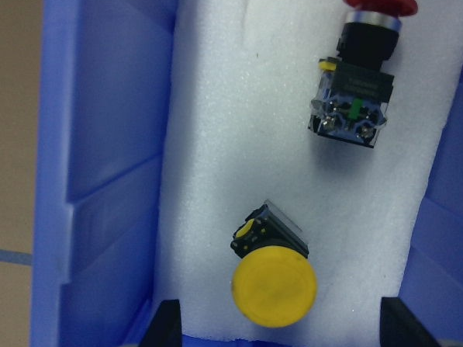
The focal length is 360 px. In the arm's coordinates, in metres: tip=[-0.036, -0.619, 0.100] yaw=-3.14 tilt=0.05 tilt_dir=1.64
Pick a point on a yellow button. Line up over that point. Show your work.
Yellow button: at (274, 281)
Going straight down, the gripper lands at: (278, 309)
Offset right in the image ~ -0.001 m
Offset up in the image ~ 0.014 m
Image right, in the arm's axes = (cos(yaw), sin(yaw)) = (cos(-3.14), sin(-3.14)) = (-1.000, -0.002)
Image up, in the arm's axes = (-sin(yaw), cos(yaw)) = (0.002, -1.000)
Move = offset right * image right + offset up * image up = -0.001 * (-1.000, -0.002) + 0.014 * (0.002, -1.000) = (0.001, -0.014) m
Goal = tip + move = (-0.036, -0.619) + (0.001, -0.014) = (-0.035, -0.633) m
Length of the move = sqrt(0.001**2 + (-0.014)**2) = 0.014 m
Lined up already (within 0.02 m)? 0.014 < 0.02, so yes
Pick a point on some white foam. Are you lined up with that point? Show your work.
White foam: at (242, 149)
Going straight down, the gripper lands at: (278, 309)
Offset right in the image ~ -0.016 m
Offset up in the image ~ 0.067 m
Image right, in the arm's axes = (cos(yaw), sin(yaw)) = (cos(-3.14), sin(-3.14)) = (-1.000, -0.002)
Image up, in the arm's axes = (-sin(yaw), cos(yaw)) = (0.002, -1.000)
Move = offset right * image right + offset up * image up = -0.016 * (-1.000, -0.002) + 0.067 * (0.002, -1.000) = (0.016, -0.067) m
Goal = tip + move = (-0.036, -0.619) + (0.016, -0.067) = (-0.020, -0.686) m
Length of the move = sqrt(0.016**2 + (-0.067)**2) = 0.069 m
Lined up (within 0.02 m)? 0.069 >= 0.02, so no
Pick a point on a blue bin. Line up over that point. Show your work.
Blue bin: at (107, 44)
Going straight down, the gripper lands at: (278, 309)
Offset right in the image ~ -0.064 m
Offset up in the image ~ 0.114 m
Image right, in the arm's axes = (cos(yaw), sin(yaw)) = (cos(-3.14), sin(-3.14)) = (-1.000, -0.002)
Image up, in the arm's axes = (-sin(yaw), cos(yaw)) = (0.002, -1.000)
Move = offset right * image right + offset up * image up = -0.064 * (-1.000, -0.002) + 0.114 * (0.002, -1.000) = (0.064, -0.114) m
Goal = tip + move = (-0.036, -0.619) + (0.064, -0.114) = (0.028, -0.733) m
Length of the move = sqrt(0.064**2 + (-0.114)**2) = 0.131 m
Lined up already (within 0.02 m)? 0.131 >= 0.02, so no
